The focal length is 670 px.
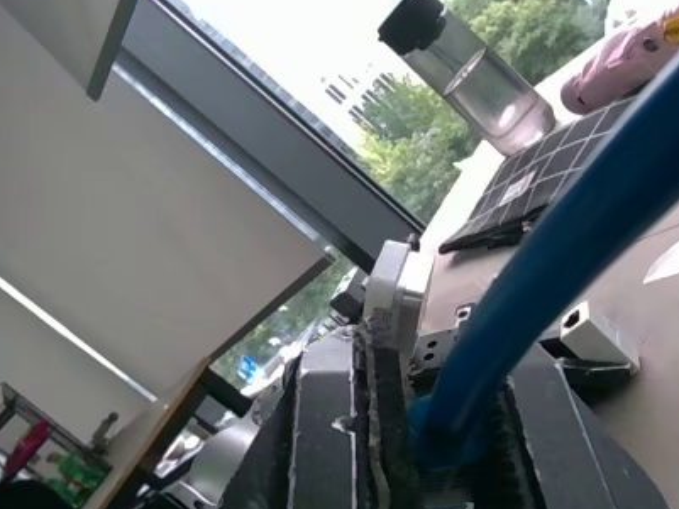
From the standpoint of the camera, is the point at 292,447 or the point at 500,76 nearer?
the point at 292,447

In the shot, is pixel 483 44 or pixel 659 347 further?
pixel 483 44

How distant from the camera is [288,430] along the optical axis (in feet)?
0.22

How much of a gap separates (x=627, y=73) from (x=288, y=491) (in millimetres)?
532

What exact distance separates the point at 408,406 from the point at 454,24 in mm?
668

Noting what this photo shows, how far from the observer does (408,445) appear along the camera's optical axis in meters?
0.07

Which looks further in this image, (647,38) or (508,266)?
(647,38)

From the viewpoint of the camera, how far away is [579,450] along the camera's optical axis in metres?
0.07

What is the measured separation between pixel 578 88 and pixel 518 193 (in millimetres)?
108

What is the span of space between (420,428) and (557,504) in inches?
0.71

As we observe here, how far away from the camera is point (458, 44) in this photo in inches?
26.99

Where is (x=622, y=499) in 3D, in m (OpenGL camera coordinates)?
(0.027, -0.023, -0.063)

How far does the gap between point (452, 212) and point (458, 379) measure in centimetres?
74.5

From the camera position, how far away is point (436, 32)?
26.71 inches

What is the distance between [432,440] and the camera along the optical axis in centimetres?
7.4

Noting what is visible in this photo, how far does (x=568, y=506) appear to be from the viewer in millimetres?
61

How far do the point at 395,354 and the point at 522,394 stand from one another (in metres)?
0.02

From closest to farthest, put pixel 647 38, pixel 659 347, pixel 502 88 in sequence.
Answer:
pixel 659 347 < pixel 647 38 < pixel 502 88

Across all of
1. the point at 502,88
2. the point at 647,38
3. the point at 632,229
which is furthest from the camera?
the point at 502,88

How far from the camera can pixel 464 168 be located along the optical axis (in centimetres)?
89.3

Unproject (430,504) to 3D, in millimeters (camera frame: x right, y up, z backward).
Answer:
(11, -31, -81)

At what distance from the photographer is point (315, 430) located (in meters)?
0.07

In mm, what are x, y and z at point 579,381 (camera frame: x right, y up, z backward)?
(114, -60, -314)
